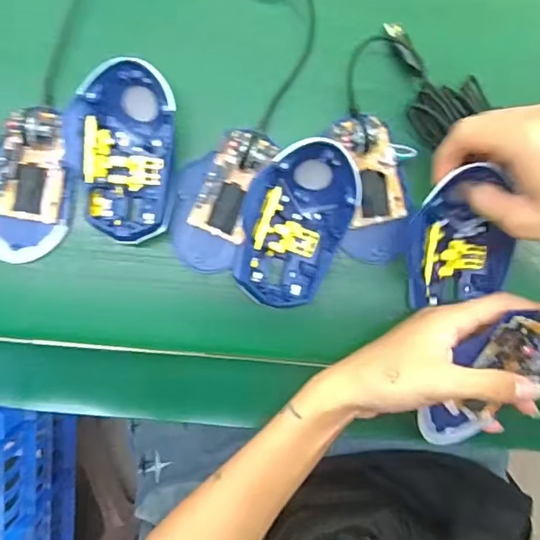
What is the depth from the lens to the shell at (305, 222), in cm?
38.2
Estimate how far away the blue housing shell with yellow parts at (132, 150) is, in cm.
37.8
